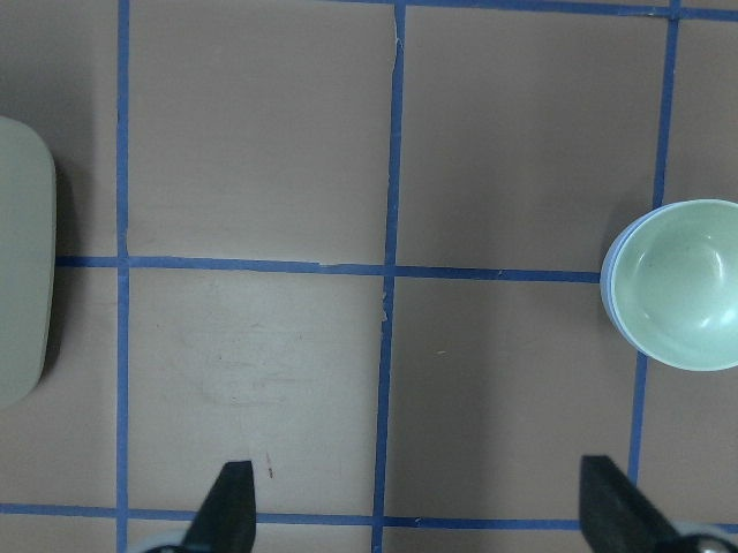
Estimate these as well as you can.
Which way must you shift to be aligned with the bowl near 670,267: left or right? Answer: From what I can see, right.
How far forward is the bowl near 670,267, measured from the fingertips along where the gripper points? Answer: Looks like 330 millimetres.
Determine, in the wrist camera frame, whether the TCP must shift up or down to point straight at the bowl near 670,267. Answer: Direction: up.
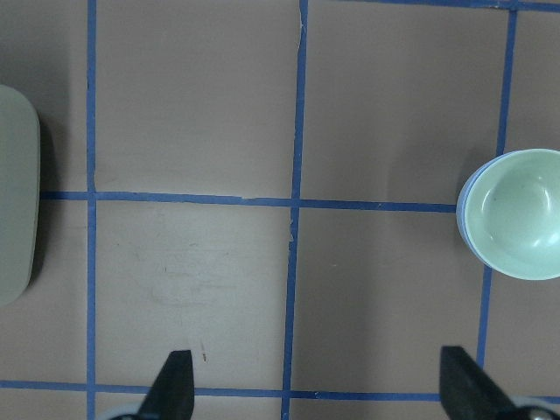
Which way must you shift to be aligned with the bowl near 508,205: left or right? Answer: From what I can see, right.
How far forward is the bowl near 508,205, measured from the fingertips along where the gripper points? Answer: Looks like 327 millimetres.
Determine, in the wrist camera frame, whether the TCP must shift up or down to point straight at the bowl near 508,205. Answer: Direction: up.
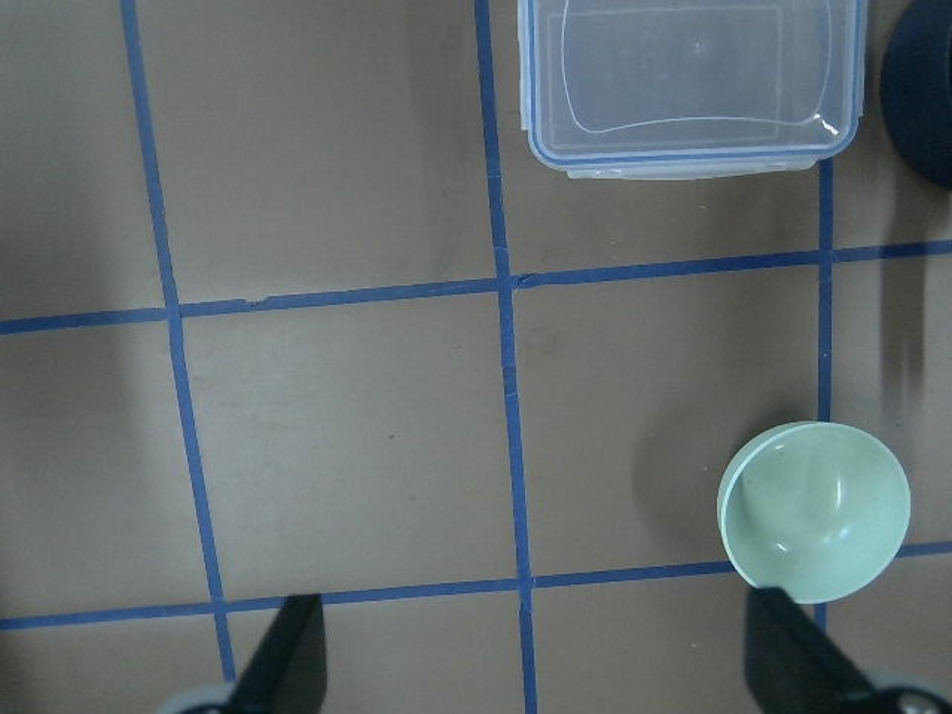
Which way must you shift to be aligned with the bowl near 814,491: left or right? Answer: From what I can see, right.
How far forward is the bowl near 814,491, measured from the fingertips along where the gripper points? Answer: Looks like 367 millimetres.
